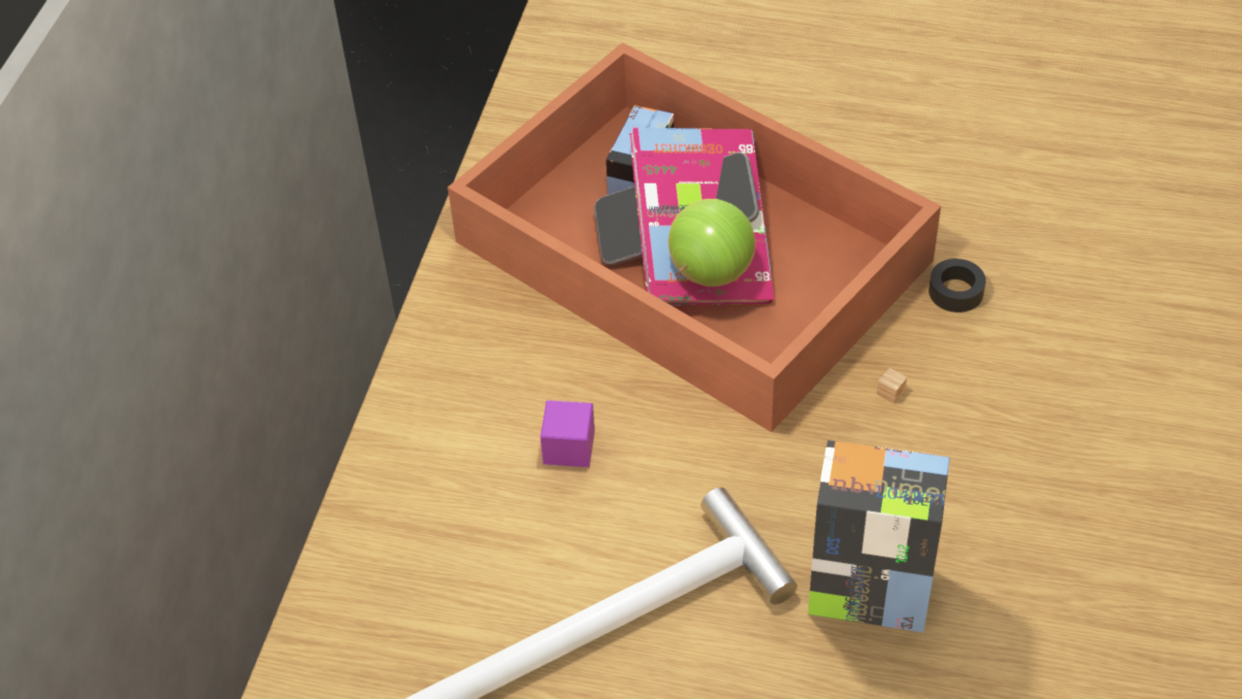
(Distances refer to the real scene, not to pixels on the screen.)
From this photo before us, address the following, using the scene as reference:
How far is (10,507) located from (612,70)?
2.345 ft

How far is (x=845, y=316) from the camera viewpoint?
1627 mm

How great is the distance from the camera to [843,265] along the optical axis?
1.741 m

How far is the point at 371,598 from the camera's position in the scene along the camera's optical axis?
1.522 meters

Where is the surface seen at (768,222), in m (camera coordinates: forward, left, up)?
(1.781, -0.143, 0.123)

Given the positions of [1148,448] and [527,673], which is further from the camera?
[1148,448]

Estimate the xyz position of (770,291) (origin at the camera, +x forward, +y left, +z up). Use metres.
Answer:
(1.703, -0.139, 0.054)

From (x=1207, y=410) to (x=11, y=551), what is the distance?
1096mm

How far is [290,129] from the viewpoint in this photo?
2224 millimetres

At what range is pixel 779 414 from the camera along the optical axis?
161.4 cm

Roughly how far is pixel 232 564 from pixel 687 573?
93.1cm

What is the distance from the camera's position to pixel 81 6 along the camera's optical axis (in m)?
1.670

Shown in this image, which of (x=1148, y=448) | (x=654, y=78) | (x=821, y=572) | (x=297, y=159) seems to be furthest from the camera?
(x=297, y=159)

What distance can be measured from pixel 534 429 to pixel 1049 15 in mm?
768

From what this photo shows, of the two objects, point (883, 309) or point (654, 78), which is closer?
point (883, 309)

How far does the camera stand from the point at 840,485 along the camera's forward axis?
4.556 feet

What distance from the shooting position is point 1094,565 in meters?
1.519
